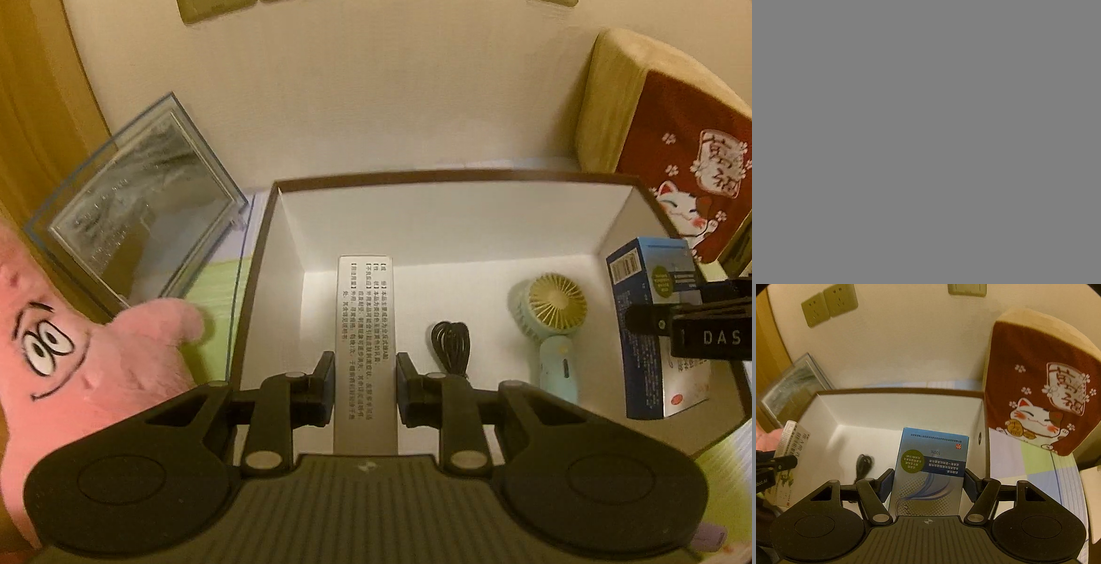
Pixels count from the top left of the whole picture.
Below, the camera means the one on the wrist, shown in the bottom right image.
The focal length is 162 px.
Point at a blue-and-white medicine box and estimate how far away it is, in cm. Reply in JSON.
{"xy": [930, 469], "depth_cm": 12.6}
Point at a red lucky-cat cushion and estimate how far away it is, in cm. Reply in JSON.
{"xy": [1042, 398], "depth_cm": 20.9}
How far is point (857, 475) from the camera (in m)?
0.272
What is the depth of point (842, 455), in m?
0.315
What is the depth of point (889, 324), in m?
0.312
